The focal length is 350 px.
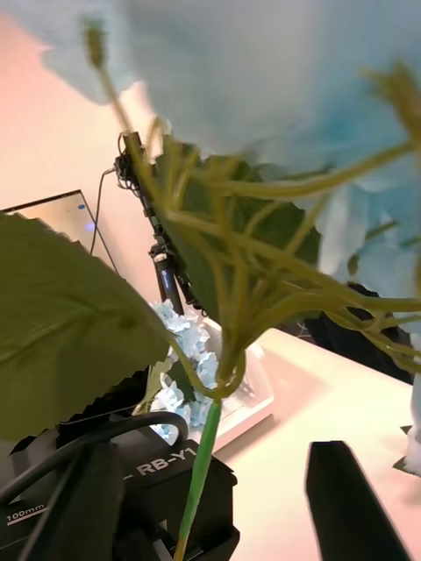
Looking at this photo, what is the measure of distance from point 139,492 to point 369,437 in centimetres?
45.0

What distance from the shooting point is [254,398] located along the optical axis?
0.644 m

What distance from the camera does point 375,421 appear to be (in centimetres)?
50.3

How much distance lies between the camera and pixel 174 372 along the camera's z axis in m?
0.615

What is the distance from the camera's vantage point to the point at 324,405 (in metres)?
0.573

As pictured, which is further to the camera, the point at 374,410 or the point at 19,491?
the point at 374,410

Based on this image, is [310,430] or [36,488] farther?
[310,430]

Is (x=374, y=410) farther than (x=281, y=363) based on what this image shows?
No

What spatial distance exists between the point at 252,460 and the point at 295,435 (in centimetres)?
7.8

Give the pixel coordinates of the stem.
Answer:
(200, 473)

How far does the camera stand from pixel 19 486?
14.4cm

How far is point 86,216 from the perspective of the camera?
5.867 ft

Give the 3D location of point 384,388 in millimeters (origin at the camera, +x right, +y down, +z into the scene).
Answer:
(290, 174, 555)

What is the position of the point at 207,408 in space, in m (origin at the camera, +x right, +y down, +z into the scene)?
(0.003, 0.232, 0.627)

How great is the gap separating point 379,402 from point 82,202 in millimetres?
1642

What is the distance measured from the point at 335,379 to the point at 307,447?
0.157m

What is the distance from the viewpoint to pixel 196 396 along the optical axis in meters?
0.635

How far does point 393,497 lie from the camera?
0.395 m
